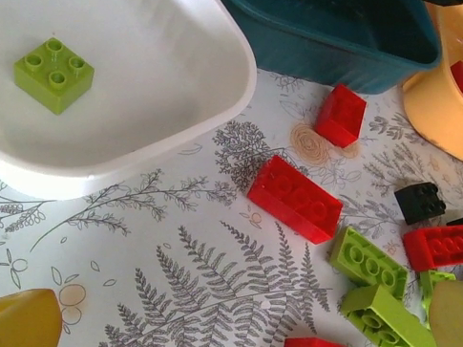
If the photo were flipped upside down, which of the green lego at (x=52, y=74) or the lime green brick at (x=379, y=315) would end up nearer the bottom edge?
the green lego

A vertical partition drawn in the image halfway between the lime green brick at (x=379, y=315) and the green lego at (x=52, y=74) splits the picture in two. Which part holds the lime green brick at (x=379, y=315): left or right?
right

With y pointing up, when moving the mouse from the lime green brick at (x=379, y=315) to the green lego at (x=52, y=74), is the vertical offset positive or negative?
positive

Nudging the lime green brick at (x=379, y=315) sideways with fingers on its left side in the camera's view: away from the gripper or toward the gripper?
away from the gripper

